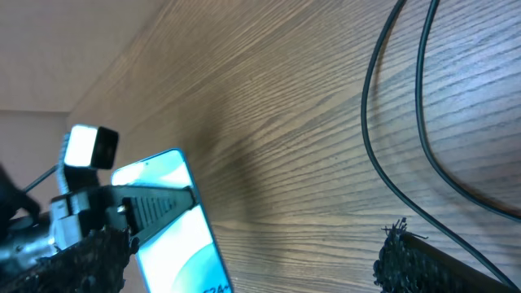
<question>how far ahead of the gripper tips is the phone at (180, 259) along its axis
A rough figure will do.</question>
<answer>11 cm</answer>
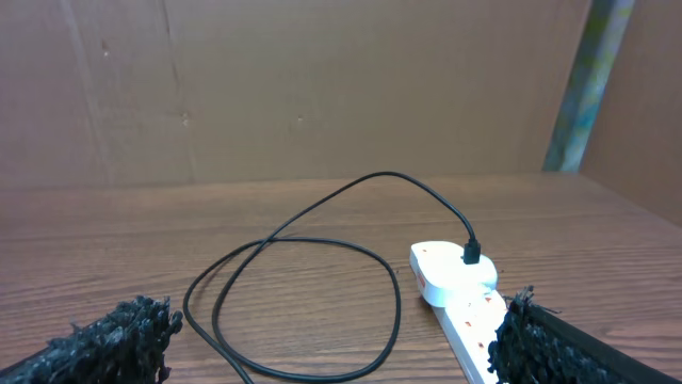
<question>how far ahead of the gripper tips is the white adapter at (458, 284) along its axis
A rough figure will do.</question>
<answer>17 cm</answer>
